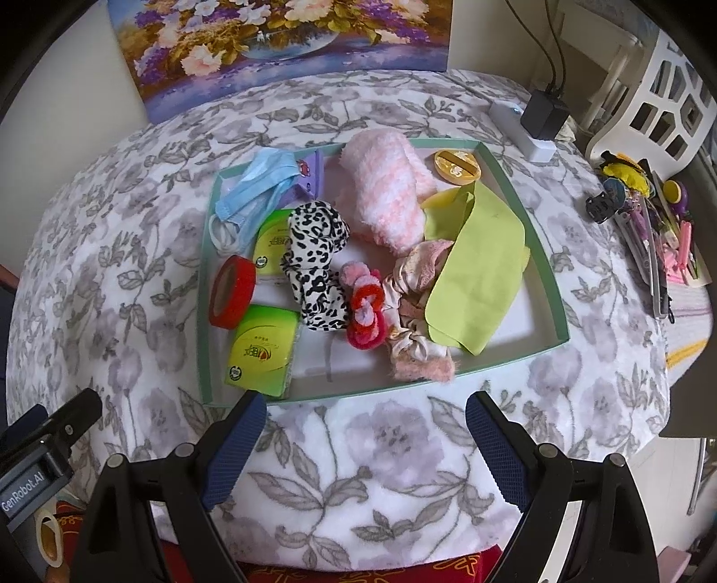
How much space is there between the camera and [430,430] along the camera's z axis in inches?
7.61

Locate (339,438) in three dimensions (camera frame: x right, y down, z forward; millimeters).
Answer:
(-18, 92, 193)

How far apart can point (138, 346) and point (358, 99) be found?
16.59 inches

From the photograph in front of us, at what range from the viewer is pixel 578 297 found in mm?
224

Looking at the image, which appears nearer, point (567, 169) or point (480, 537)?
point (480, 537)

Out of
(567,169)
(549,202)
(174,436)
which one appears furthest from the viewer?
(567,169)

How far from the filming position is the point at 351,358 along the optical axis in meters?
0.209

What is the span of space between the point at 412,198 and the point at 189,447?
189 mm

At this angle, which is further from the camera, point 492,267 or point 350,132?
point 350,132

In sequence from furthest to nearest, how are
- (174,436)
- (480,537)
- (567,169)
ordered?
(567,169) → (174,436) → (480,537)

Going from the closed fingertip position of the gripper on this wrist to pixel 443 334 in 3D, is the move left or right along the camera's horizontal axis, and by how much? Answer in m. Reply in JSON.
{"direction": "right", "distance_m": 0.054}

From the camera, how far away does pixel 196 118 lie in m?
0.328

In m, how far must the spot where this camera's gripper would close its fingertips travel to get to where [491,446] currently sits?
0.065

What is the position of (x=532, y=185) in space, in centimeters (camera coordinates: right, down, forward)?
(21.0, -16.2, 26.8)

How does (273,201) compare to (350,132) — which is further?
(350,132)

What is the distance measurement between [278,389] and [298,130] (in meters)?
0.314

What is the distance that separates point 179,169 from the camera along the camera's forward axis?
0.285m

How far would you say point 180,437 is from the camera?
0.622 ft

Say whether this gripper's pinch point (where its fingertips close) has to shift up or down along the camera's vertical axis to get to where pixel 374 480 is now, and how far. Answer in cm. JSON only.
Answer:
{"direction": "down", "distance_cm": 8.8}

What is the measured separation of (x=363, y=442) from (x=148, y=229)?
0.345 m

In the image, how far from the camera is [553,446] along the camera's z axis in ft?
0.218

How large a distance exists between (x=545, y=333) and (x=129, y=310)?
42.4 centimetres

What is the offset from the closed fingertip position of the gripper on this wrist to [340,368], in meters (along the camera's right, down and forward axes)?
(-0.018, 0.004, 0.078)

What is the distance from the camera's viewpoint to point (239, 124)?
28.9 centimetres

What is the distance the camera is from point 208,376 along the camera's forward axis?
0.622 feet

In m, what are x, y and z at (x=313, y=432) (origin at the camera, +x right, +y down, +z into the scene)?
(-0.038, 0.088, 0.194)

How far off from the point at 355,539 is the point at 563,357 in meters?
0.241
